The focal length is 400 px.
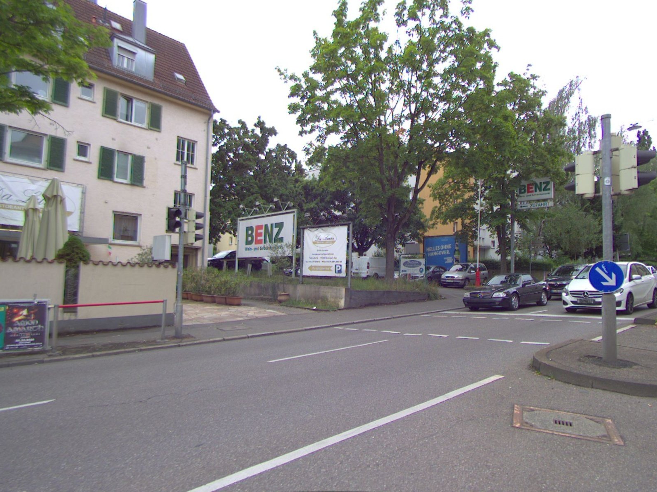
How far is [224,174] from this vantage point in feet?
90.1

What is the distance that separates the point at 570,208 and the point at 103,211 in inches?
1243

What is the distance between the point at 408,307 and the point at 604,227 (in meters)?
33.6

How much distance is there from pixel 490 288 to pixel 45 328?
42.5 feet

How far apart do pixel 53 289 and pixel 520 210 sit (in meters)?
23.6

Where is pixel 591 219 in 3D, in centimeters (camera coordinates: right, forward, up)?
(2090, 3180, 206)

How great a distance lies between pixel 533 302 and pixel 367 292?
662 cm

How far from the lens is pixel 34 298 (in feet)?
26.0

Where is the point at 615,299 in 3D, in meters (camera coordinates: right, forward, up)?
(8.45, 11.76, -1.53)

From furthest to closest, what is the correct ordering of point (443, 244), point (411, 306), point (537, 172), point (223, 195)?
point (443, 244), point (223, 195), point (537, 172), point (411, 306)

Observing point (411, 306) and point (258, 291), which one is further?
point (258, 291)

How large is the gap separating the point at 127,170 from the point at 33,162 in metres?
3.87

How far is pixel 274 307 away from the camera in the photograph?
46.8ft

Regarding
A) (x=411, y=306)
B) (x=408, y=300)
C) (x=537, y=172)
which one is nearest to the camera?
(x=411, y=306)

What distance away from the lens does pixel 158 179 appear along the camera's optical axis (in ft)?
70.8

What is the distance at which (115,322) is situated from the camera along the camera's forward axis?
10.5m

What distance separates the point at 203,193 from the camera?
2328 centimetres

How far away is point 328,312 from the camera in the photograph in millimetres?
13525

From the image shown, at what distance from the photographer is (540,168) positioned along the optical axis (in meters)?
22.8

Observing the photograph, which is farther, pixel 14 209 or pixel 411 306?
pixel 14 209

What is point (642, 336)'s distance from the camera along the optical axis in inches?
302

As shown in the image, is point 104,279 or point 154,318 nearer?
point 104,279

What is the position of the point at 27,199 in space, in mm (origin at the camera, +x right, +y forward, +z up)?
(-12736, 17337, 1903)
